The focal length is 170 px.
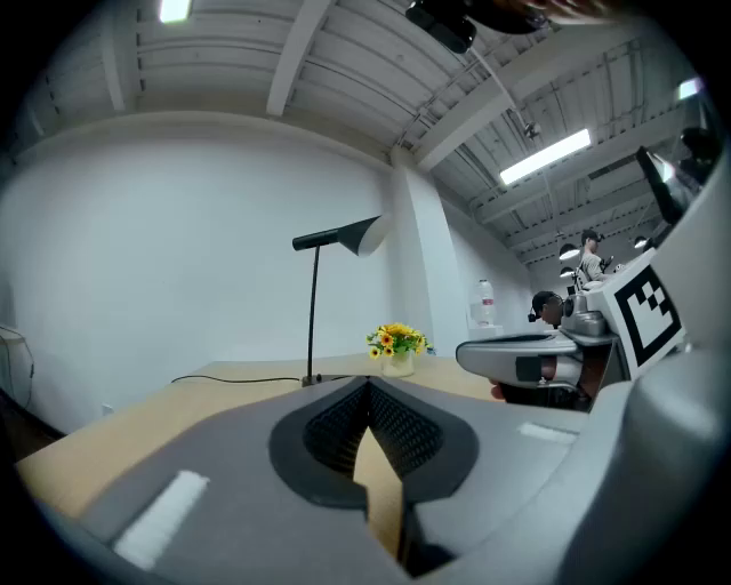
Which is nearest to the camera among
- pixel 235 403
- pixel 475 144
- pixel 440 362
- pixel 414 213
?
pixel 235 403

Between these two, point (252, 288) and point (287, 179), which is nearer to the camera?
point (252, 288)

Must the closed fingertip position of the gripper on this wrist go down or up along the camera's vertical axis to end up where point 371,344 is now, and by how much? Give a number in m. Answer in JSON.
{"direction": "down", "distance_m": 0.123}

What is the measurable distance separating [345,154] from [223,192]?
1303 millimetres

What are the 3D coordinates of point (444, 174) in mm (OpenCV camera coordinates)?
(1341, -1976, 2437)

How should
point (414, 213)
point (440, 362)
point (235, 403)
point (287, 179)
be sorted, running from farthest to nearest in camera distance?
point (414, 213), point (287, 179), point (440, 362), point (235, 403)

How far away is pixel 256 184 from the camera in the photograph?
1.00m

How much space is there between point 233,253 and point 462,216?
336.4cm

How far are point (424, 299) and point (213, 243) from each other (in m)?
1.47

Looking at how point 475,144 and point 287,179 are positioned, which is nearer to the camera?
point 287,179

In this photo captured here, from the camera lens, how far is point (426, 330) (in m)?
1.23

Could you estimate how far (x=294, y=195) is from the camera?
114.0 cm

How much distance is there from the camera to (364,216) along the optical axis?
4.776 ft

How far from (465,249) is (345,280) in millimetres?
2296

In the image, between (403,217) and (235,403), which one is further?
(403,217)

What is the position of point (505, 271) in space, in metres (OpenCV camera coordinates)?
(3.470, -0.489, 3.581)

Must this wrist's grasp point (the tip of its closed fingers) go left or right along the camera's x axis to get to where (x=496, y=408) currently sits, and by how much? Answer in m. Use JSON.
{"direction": "right", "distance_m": 0.045}

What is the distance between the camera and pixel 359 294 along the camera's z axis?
1219 mm

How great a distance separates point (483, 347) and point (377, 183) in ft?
6.53

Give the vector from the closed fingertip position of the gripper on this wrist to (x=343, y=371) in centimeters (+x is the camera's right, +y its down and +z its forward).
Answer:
(-8.8, 24.1, 47.9)

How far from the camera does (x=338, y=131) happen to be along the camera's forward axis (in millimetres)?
1495

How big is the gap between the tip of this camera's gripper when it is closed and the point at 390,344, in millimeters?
359

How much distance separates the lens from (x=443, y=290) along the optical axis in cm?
138.0

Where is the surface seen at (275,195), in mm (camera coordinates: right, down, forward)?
(-640, -682, 1063)

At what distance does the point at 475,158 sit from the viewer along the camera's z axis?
2049 mm

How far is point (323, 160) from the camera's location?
4.563 ft

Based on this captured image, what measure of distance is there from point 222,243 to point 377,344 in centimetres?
102.8
